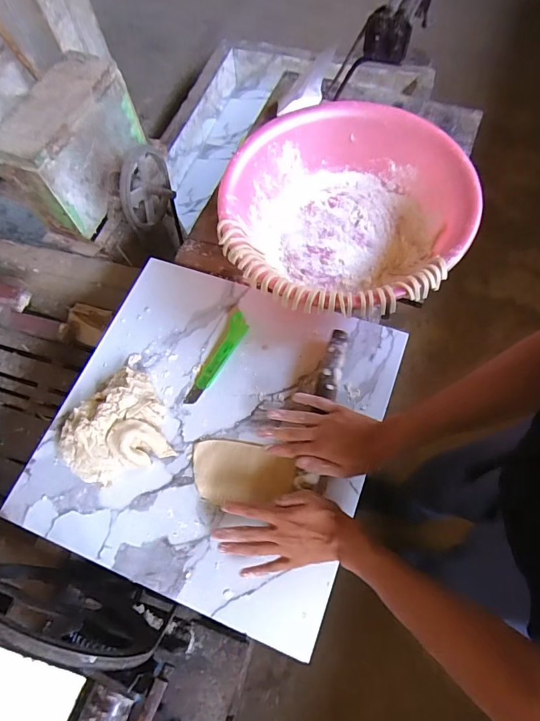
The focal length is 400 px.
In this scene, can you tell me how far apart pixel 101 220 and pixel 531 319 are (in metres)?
1.604

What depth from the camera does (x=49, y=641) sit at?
1.403 feet

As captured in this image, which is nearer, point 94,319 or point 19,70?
point 94,319

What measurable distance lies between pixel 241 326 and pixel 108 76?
704 millimetres

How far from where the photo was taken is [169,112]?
7.369 ft

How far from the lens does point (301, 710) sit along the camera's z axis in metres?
1.213

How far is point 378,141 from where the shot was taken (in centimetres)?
75.6

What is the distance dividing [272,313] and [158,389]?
232mm

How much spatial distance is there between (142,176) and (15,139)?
0.896 ft

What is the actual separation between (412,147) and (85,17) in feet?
4.862

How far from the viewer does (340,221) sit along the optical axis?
775 millimetres

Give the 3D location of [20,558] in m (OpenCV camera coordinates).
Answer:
(-0.509, 0.406, 0.818)

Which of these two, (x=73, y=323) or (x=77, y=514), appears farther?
(x=73, y=323)

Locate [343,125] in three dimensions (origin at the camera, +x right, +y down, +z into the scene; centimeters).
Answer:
(13.8, -43.6, 75.3)

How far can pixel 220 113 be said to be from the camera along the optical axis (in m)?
2.130

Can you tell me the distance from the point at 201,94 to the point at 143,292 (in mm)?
1684

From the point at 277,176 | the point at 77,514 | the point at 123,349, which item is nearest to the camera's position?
the point at 77,514

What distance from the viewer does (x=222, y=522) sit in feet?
1.852

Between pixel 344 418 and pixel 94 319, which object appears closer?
pixel 344 418

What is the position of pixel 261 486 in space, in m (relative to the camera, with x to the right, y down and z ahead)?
(-0.012, 0.186, 0.581)

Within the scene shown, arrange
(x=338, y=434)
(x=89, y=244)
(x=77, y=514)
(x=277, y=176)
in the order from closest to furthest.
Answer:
(x=338, y=434), (x=77, y=514), (x=277, y=176), (x=89, y=244)

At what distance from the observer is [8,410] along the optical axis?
1.102 metres

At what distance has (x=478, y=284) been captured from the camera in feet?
5.350
